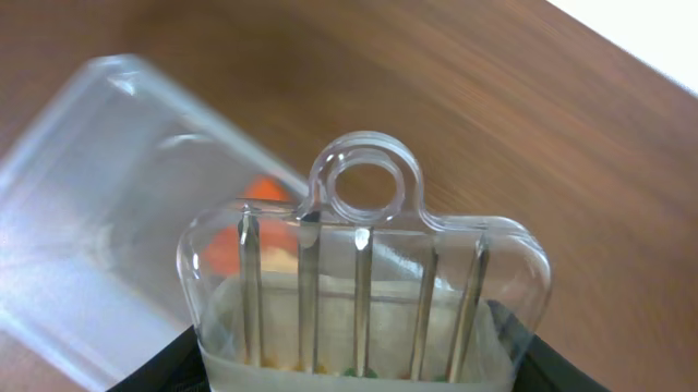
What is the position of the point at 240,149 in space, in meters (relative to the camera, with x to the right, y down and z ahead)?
(-0.100, -0.043, 0.335)

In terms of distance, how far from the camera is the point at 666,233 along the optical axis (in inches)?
13.10

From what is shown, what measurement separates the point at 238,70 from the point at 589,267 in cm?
38.4

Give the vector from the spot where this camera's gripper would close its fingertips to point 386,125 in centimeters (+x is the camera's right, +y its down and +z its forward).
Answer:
(3.9, -10.1, 24.4)

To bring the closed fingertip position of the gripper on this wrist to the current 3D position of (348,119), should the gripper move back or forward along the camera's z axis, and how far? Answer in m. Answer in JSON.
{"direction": "forward", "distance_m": 0.244}

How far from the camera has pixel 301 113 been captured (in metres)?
0.34

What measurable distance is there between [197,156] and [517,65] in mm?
321

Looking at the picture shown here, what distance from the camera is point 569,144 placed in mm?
339

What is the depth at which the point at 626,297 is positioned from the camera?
32.8 centimetres

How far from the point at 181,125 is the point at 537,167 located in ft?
1.12

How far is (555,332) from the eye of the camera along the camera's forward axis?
0.33m

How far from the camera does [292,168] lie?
334 millimetres

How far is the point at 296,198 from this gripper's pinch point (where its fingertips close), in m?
0.24

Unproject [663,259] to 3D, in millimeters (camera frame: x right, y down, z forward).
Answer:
(300, 62, 331)

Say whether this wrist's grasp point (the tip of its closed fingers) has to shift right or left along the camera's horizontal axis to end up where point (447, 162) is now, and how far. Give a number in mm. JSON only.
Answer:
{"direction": "right", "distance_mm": 97}

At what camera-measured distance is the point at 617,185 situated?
13.23 inches

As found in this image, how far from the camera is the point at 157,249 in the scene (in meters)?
0.33

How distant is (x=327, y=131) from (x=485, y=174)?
156mm

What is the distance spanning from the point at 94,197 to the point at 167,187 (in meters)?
0.07

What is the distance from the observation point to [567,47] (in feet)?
1.13

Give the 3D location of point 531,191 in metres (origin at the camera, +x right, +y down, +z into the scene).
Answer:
(0.177, -0.003, 0.335)

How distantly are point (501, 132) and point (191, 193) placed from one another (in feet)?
0.99
